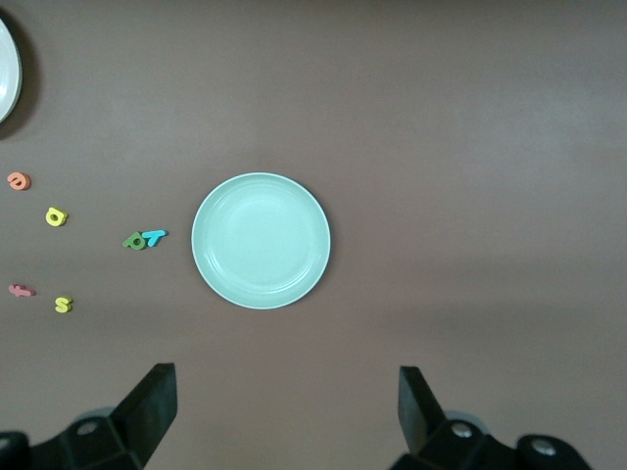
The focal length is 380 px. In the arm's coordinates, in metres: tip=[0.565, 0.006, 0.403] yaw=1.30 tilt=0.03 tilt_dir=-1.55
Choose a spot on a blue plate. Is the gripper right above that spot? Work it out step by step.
Blue plate: pixel (260, 230)
Going straight down, the gripper lands at: (312, 244)
Gap right in the image ≈ -0.077 m
Gap up in the image ≈ 0.020 m
Image right, in the arm's axes = (cos(yaw), sin(yaw)) = (cos(1.30), sin(1.30)) = (0.267, 0.964)
Image up, in the arm's axes = (-sin(yaw), cos(yaw)) = (-0.964, 0.267)
Move = gap right · image right + gap up · image up = -0.077 · (0.267, 0.964) + 0.020 · (-0.964, 0.267) = (-0.040, -0.069) m
Goal = tip + move = (0.565, 0.006) + (-0.040, -0.069) = (0.525, -0.063) m
Length of the move = √((-0.040)² + (-0.069)²) = 0.080 m
Lined up (within 0.02 m)? 0.080 ≥ 0.02, so no
